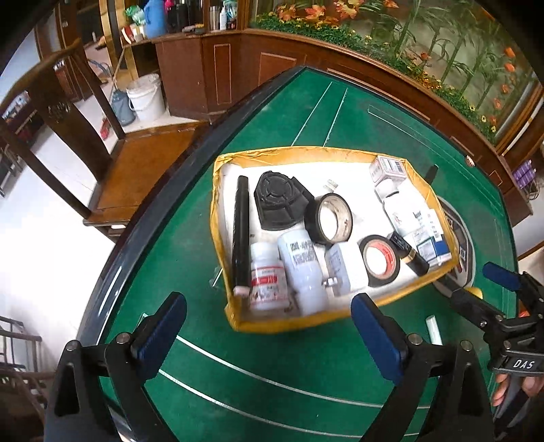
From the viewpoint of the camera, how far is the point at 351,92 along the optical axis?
1.361ft

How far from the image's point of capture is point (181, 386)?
0.15 meters

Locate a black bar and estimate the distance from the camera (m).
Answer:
(240, 235), 0.189 m

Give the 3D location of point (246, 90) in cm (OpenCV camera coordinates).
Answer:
(-15.5, -100.0, 120.5)

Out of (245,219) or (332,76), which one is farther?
(332,76)

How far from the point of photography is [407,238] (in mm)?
232

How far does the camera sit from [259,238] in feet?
0.68

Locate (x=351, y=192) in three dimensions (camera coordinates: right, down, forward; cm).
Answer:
(11.1, -5.6, 26.2)

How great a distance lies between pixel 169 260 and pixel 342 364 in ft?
0.70

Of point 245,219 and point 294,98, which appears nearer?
point 245,219

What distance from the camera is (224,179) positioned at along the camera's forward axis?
8.95 inches

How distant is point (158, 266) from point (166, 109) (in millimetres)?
1846

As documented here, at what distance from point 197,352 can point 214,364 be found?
2.0cm

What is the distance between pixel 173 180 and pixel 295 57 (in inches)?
46.28

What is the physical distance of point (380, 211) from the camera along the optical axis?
25.6cm

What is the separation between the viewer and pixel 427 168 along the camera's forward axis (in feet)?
1.07

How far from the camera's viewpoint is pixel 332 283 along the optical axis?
184mm

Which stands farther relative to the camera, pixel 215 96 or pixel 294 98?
pixel 215 96
